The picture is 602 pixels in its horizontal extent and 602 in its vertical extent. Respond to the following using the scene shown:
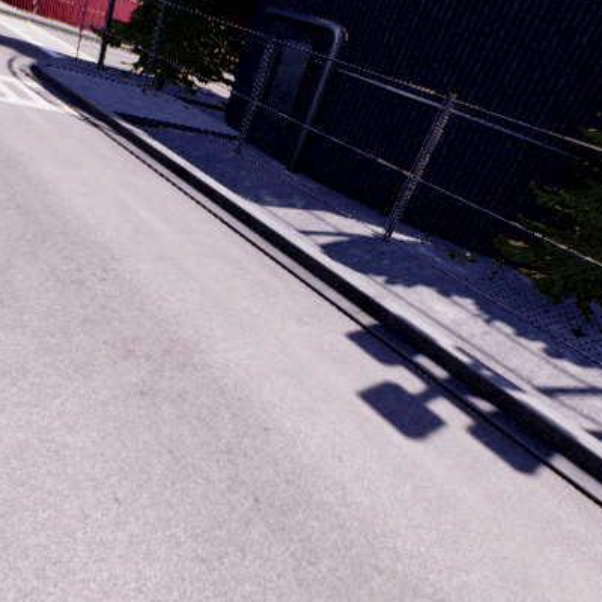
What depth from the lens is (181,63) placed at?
1724 centimetres

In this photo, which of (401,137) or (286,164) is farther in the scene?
(286,164)

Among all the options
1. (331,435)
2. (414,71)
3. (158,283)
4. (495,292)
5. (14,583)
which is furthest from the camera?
(414,71)

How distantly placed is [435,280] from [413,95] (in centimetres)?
537

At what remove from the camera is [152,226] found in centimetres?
706

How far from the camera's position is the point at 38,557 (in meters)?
2.59

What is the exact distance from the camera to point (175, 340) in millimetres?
4782

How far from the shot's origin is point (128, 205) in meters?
7.44

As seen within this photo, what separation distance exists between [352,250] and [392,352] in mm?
3965

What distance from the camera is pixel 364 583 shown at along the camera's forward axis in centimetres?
329

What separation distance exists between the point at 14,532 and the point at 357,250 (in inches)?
321

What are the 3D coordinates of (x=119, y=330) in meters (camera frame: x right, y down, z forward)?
(-1.78, 0.28, 4.58)

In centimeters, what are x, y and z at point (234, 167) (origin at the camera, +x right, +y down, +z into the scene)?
(-178, -350, 1233)

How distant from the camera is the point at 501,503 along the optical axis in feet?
15.0

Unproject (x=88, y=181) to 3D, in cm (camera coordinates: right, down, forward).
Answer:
(-357, -201, 770)

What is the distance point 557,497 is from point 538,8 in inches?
415

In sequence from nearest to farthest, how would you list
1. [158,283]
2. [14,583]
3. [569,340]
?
1. [14,583]
2. [158,283]
3. [569,340]

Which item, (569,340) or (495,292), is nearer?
(569,340)

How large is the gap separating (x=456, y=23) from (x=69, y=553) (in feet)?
41.7

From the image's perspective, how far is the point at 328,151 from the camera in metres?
13.4

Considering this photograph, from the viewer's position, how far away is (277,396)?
464cm

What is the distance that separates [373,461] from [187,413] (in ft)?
5.57

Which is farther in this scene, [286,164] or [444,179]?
[286,164]
